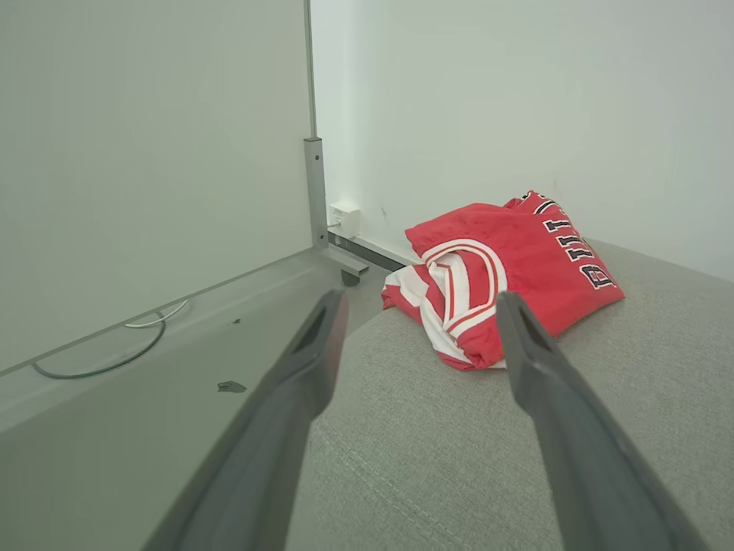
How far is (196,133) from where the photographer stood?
0.720 metres

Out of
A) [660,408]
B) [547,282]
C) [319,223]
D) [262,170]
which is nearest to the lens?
[660,408]

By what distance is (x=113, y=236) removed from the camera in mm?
684

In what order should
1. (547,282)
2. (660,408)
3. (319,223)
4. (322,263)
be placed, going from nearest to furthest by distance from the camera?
(660,408), (547,282), (319,223), (322,263)

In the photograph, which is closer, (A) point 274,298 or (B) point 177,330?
(B) point 177,330

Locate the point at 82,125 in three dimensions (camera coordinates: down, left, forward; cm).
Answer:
(-22.8, 43.3, 60.4)

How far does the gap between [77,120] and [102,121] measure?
32 mm

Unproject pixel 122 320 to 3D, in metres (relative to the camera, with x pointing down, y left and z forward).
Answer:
(0.085, 0.459, 0.737)

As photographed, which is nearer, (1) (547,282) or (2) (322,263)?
(1) (547,282)

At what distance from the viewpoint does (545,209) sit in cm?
35.4

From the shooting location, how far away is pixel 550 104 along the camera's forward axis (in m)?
0.655

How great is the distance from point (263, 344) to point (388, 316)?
50.9cm

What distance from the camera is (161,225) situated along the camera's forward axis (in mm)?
731

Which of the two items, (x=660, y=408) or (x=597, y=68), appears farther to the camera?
(x=597, y=68)

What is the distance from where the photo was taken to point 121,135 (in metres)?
0.643

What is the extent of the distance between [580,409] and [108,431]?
2.427ft

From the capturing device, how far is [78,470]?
1.781ft

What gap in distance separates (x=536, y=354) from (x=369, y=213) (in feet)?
3.288

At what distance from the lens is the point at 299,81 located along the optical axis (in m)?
0.817

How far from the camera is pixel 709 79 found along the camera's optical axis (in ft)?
1.607

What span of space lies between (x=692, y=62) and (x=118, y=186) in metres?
0.932

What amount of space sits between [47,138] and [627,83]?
0.896 metres

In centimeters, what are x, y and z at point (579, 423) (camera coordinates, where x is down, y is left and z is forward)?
(2.7, -3.9, 6.3)
